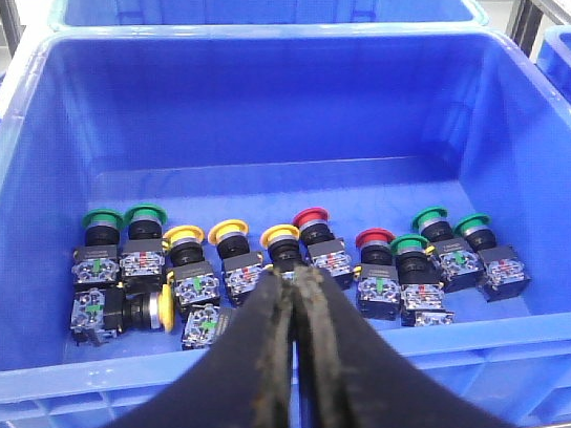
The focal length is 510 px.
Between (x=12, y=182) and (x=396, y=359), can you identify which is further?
(x=12, y=182)

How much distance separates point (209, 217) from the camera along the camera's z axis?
20.47 inches

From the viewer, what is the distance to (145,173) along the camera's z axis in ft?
1.81

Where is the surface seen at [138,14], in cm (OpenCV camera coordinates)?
(-21.7, -29.5, 75.1)

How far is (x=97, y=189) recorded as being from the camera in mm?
532

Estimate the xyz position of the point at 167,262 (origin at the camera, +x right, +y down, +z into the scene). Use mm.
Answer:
(-105, 43, 465)

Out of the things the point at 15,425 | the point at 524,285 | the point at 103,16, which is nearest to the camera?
the point at 15,425

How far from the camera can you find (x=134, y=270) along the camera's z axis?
17.22 inches

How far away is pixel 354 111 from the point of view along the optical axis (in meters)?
0.54

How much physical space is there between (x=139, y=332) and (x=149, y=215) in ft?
0.34

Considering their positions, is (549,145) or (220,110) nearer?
(549,145)

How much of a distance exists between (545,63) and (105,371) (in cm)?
47.0

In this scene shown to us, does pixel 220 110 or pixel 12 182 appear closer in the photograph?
pixel 12 182

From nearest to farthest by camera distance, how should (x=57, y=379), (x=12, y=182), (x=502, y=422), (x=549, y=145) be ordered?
(x=502, y=422) → (x=57, y=379) → (x=12, y=182) → (x=549, y=145)

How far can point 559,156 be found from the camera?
40.9cm

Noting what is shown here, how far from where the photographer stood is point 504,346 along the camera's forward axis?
0.28m

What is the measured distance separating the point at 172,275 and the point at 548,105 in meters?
0.34

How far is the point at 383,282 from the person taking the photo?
44.6 cm

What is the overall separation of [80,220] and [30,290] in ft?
0.46

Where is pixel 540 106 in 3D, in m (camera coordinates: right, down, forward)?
(0.212, -0.090, 0.426)

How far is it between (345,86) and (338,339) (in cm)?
45.4

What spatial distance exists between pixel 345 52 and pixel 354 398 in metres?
0.45

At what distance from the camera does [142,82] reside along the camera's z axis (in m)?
0.47
